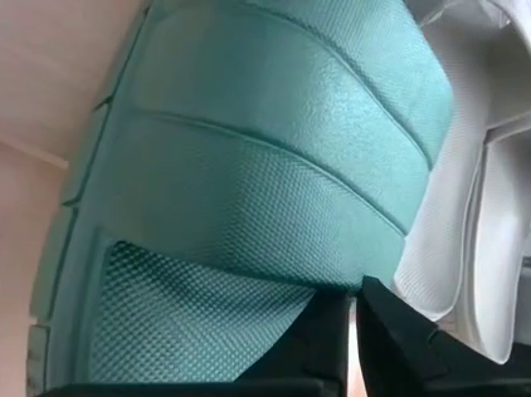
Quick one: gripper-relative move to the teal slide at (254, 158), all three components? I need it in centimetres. 2.6 cm to the left, then 3.6 cm up, then 0.0 cm back.
